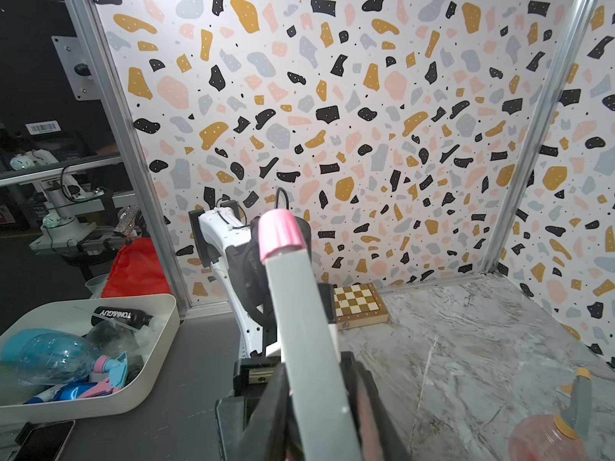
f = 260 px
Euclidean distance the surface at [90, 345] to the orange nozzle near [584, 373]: 884 millimetres.
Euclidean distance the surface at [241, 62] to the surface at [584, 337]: 1038 millimetres.
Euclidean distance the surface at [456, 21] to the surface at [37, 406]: 1109 millimetres.
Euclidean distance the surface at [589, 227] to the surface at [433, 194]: 363 millimetres.
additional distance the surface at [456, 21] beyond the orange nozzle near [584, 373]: 201 millimetres.
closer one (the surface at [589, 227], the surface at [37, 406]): The surface at [37, 406].
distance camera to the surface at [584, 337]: 632 millimetres.
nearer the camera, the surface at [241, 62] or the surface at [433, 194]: The surface at [241, 62].
